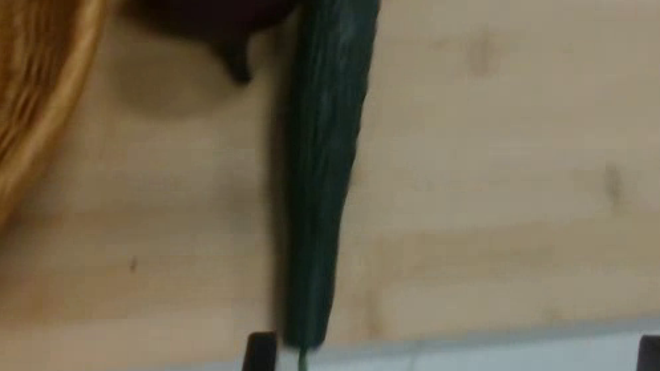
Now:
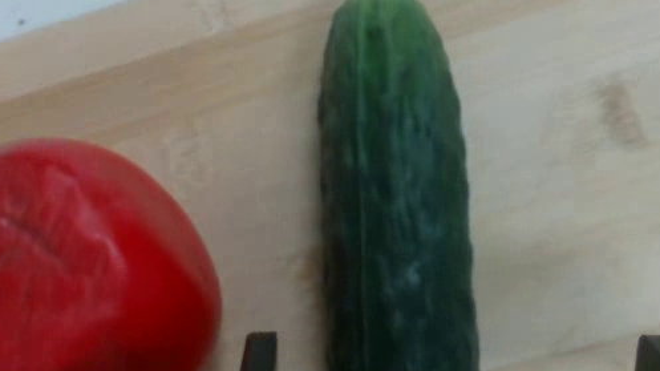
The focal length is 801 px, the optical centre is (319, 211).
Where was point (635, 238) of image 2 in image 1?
out of view
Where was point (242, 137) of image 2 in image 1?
out of view
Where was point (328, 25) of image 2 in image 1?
out of view
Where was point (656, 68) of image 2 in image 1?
out of view
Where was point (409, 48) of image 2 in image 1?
out of view
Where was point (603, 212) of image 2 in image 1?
out of view
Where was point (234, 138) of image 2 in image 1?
out of view
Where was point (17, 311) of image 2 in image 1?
out of view
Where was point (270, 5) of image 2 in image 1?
out of view
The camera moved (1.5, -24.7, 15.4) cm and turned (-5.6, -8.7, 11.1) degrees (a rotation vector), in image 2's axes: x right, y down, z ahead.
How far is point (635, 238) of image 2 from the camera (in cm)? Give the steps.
Same point in image 1: out of view, so can't triangulate
Depth ≈ 22.8 cm
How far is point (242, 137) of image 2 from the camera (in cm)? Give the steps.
Same point in image 1: out of view, so can't triangulate
Depth ≈ 24.6 cm
